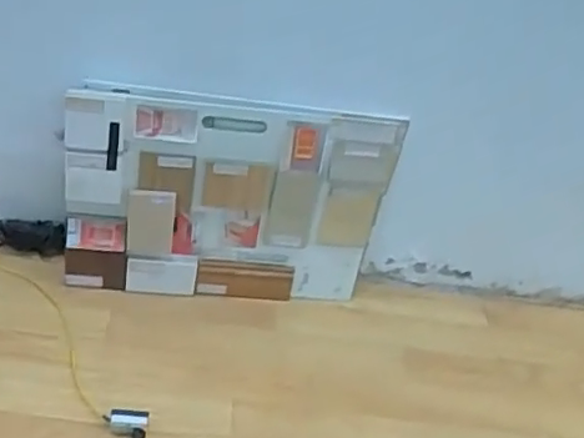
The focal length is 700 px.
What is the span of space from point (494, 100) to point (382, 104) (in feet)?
0.833

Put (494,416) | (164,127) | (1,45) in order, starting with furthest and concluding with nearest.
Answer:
1. (494,416)
2. (164,127)
3. (1,45)

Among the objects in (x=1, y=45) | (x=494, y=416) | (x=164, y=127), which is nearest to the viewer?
(x=1, y=45)

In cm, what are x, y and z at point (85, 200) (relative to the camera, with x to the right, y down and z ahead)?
(-44.5, -4.0, 147.9)

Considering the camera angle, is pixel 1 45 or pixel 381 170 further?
pixel 381 170

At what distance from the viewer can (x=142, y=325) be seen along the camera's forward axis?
1.560 m

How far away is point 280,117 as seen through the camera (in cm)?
141.6

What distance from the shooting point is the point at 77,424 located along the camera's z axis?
1.356m

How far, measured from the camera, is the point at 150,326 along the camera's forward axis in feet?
5.114

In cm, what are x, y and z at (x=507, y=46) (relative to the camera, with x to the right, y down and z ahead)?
(42.5, -34.2, 142.4)

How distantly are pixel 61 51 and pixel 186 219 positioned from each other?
0.470 metres

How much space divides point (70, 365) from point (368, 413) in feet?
2.061

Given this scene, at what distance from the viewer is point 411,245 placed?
5.686 ft

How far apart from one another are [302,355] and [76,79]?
0.758m

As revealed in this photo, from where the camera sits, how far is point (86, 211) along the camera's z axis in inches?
58.64

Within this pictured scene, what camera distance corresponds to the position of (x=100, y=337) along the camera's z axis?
1.512m

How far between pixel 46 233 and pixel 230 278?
0.448m

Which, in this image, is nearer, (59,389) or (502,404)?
(59,389)

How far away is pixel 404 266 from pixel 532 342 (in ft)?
1.106

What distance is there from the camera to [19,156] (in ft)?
4.879

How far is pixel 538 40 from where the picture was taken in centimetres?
144.9

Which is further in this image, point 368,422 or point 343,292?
point 343,292

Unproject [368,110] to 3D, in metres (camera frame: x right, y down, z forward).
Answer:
(0.156, -0.223, 1.449)
